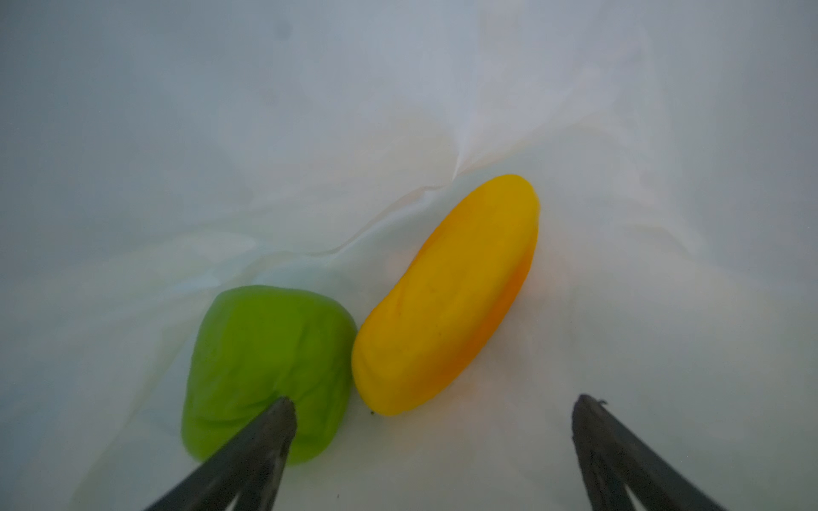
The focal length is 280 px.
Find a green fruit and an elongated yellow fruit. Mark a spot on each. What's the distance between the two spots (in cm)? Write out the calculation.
Green fruit: at (274, 341), depth ~ 11.8 cm
Elongated yellow fruit: at (424, 332), depth ~ 11.9 cm
Gap in the image plane ~ 6.3 cm
Depth gap = 11.9 - 11.8 = 0.1 cm
Distance = sqrt(gap in the image plane**2 + depth gap**2) = sqrt(6.3**2 + 0.1**2) = 6.3 cm
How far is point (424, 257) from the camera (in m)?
0.137
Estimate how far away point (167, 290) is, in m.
0.243
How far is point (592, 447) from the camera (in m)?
0.082
